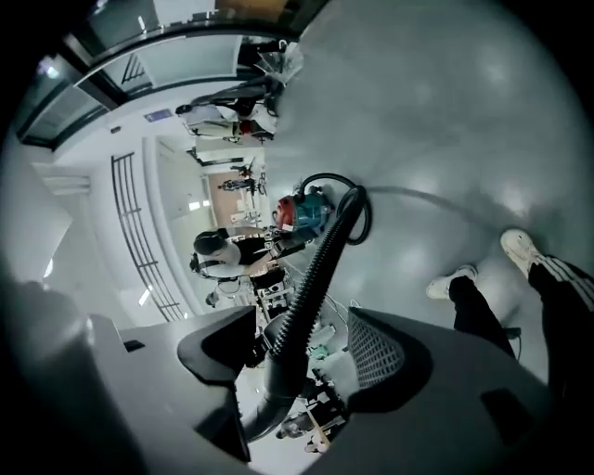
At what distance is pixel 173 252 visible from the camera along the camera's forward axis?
2526 mm

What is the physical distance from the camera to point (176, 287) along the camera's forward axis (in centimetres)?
262.1

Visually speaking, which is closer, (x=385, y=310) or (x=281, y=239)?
(x=385, y=310)

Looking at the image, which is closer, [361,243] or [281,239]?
[361,243]

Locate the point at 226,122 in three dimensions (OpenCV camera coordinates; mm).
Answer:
(-1201, -1888, 1719)

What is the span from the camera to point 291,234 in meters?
1.34

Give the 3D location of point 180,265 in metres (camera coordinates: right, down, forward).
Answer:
(-2.840, 0.621, 2.671)

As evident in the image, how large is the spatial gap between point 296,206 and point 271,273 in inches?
96.85

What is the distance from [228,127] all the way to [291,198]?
2.06 m

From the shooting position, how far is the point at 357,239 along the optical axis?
0.98 m

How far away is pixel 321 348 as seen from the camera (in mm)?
2085

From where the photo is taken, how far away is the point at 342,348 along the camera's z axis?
5.211 ft

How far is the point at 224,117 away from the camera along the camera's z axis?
1.59 metres

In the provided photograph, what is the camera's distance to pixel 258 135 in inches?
81.82

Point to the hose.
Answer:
[320,261]

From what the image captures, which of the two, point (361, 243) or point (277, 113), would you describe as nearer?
point (361, 243)

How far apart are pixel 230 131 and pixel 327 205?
2.27 metres

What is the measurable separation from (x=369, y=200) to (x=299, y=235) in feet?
2.35
